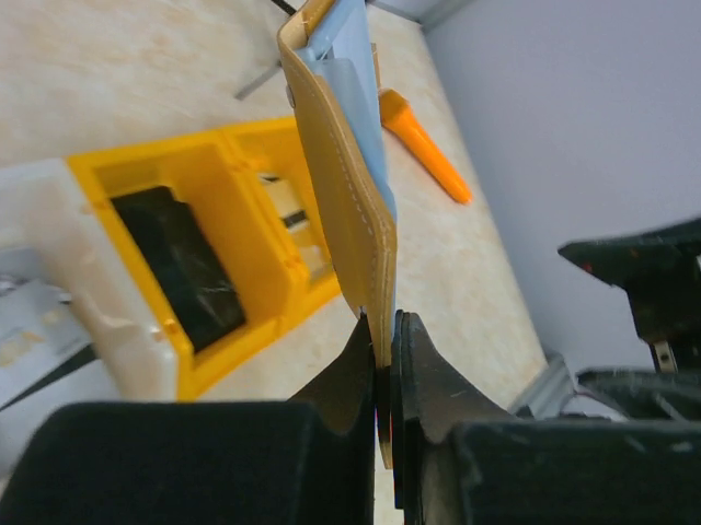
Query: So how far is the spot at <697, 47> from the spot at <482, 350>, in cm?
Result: I get 57.2 cm.
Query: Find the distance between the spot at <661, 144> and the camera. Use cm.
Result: 72.7 cm.
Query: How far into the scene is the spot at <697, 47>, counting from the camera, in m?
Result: Maybe 0.674 m.
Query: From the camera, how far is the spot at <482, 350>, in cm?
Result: The depth is 71.3 cm.
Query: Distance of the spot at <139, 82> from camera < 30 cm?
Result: no
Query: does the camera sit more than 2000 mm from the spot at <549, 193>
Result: no
